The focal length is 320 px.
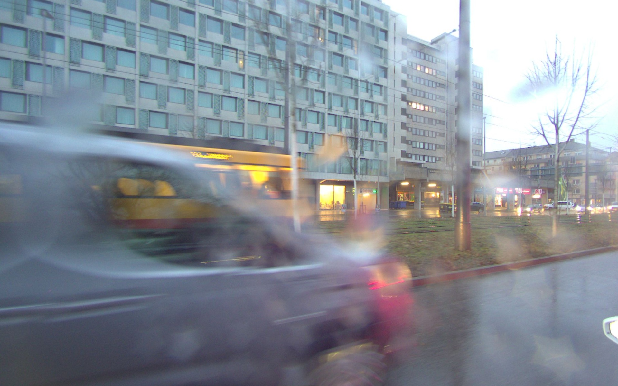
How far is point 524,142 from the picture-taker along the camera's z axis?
37.5 ft

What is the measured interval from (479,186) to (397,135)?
1866cm

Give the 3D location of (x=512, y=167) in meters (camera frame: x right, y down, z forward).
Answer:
(19.75, -2.67, 31.10)

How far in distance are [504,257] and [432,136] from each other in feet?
233

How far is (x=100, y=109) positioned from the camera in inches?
1224

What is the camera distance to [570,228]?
14.2m

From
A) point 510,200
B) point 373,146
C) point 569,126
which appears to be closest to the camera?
point 569,126

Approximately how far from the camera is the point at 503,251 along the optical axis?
7.91 meters

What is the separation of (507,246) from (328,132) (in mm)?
37110

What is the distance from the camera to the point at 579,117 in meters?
10.7

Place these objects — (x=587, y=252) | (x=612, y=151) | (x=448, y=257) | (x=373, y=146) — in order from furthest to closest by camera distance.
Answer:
(x=373, y=146) → (x=612, y=151) → (x=587, y=252) → (x=448, y=257)

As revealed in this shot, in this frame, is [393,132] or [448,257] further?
[393,132]

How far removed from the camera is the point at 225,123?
121 ft

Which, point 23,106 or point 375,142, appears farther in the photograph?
point 375,142

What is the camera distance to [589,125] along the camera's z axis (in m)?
10.3

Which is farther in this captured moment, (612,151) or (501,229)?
(612,151)

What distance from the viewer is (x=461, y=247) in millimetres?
8183

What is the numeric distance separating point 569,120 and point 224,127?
3288 cm

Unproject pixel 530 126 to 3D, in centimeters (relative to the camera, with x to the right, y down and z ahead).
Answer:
(784, -237, 1132)

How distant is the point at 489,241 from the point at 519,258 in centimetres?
215

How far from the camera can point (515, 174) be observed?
31.1m

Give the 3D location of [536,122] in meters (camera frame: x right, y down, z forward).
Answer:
(8.12, -2.53, 11.43)

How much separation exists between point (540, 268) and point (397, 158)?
53889 millimetres
